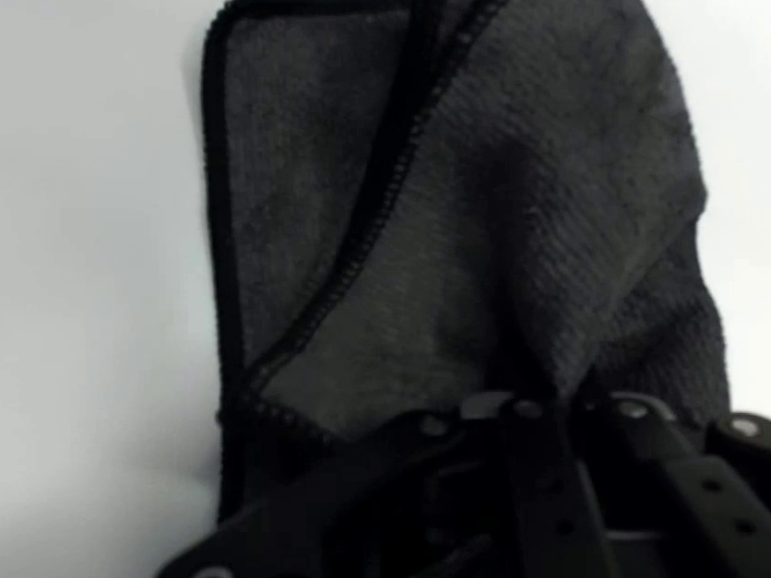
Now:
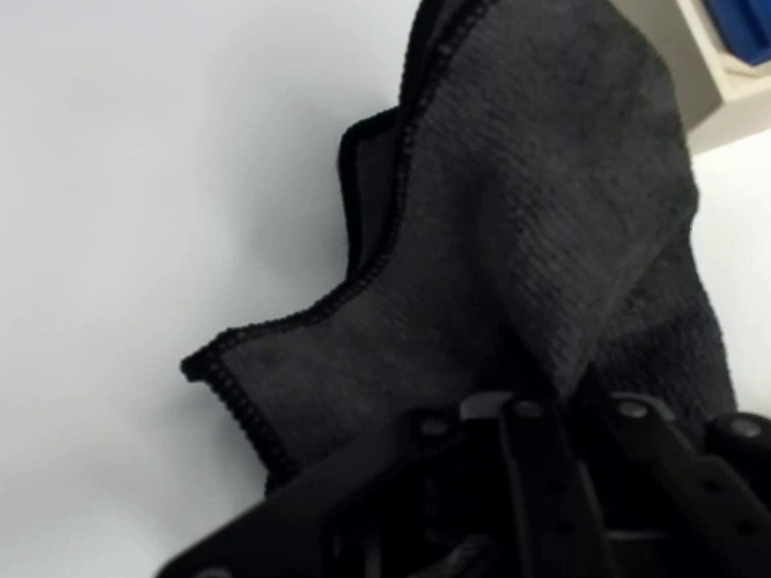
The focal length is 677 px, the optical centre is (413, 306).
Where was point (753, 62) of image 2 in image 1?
out of view
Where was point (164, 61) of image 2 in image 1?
out of view
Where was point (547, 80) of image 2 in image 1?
moved
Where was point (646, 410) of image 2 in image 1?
on the gripper
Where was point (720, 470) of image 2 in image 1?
on the gripper
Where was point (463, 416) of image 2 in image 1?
on the gripper
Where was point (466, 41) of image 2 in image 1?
moved
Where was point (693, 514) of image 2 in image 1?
on the gripper
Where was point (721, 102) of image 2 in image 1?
out of view
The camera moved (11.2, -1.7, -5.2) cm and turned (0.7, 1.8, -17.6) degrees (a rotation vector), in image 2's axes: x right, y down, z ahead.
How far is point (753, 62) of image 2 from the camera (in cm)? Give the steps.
In image 1: out of view, so can't triangulate
Depth by eye ≈ 28.3 cm
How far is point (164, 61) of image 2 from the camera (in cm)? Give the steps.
In image 1: out of view, so can't triangulate
Depth by eye ≈ 25.8 cm
